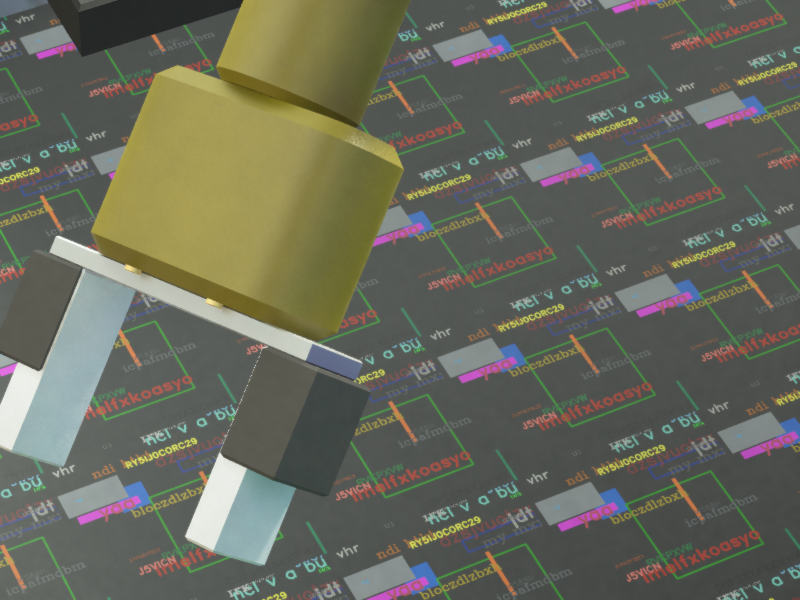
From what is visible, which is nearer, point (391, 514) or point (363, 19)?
point (363, 19)

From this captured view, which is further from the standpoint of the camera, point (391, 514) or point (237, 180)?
point (391, 514)

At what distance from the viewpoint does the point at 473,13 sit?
2.527 metres

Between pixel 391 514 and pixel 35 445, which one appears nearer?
pixel 35 445

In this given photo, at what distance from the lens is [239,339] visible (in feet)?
7.419

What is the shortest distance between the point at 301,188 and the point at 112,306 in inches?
3.56

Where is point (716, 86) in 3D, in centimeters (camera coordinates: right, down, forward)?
(27.7, -18.7, 247.2)

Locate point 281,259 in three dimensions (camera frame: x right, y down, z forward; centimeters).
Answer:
(-3.3, -1.1, 78.2)

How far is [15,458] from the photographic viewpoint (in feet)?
7.133

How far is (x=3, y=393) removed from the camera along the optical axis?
2.217 meters

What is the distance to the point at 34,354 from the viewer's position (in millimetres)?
832

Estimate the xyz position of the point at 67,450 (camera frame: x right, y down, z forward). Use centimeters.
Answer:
(-10.0, 4.5, 84.7)

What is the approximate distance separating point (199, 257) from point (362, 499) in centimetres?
137.1

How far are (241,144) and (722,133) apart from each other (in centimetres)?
167.0

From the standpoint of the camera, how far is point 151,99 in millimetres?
823

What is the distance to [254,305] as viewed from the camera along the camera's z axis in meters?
0.784

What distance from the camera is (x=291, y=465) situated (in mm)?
773

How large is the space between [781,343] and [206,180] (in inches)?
59.77

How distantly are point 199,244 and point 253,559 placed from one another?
0.295 feet

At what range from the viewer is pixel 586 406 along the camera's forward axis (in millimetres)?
2225

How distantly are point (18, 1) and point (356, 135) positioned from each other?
1.760 metres
